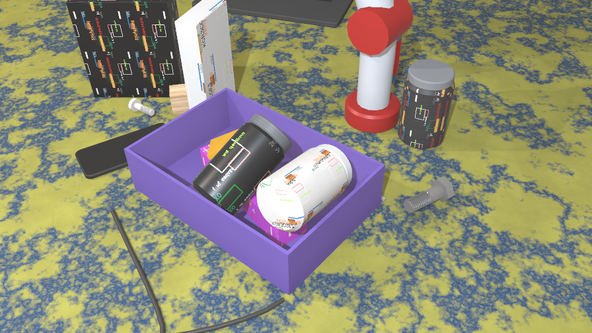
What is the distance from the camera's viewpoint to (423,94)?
2.628ft

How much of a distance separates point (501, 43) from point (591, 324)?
661 millimetres

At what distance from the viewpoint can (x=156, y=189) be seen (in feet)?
2.498

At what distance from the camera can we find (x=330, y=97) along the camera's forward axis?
0.985 m

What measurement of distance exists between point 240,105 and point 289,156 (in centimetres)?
11.4

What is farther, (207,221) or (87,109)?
(87,109)

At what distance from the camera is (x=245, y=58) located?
1093 mm

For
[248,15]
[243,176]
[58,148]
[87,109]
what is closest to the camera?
[243,176]

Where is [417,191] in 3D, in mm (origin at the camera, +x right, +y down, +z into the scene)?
(176, 37, 798)

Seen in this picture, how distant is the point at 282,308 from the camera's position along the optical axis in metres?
0.651

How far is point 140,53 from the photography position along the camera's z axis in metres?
0.933

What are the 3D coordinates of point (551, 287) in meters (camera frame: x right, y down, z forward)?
(0.312, 0.147, 0.669)

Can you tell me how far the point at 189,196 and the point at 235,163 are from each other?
0.246 ft

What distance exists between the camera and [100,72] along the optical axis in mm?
958

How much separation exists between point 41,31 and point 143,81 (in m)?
0.386

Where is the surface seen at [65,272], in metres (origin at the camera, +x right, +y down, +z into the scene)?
(-0.293, 0.134, 0.695)

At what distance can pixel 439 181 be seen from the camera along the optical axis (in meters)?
0.769

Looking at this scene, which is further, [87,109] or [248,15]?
[248,15]

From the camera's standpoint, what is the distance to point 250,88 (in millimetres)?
1011

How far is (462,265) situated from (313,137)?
268mm

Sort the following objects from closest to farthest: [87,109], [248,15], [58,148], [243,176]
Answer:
[243,176] < [58,148] < [87,109] < [248,15]

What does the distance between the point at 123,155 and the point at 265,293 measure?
1.134 ft

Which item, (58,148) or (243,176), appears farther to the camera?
(58,148)
